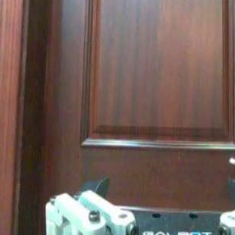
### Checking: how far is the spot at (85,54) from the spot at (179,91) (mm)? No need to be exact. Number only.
289

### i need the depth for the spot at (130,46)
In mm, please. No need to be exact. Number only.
726

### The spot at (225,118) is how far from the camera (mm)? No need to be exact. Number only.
648

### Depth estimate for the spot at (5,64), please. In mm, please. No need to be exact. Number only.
688

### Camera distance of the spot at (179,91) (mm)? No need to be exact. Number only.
685

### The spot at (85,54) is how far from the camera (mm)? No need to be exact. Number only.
759

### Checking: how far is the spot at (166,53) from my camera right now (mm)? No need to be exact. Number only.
699

